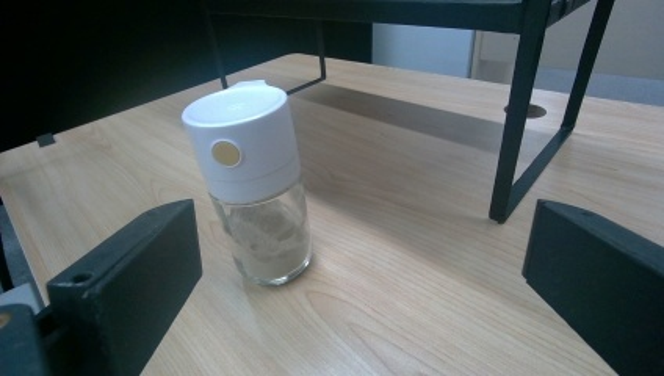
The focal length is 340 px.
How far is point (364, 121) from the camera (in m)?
0.536
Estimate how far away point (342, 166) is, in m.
0.431
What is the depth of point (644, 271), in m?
0.062
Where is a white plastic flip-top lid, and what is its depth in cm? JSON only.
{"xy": [238, 121], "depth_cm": 20.0}
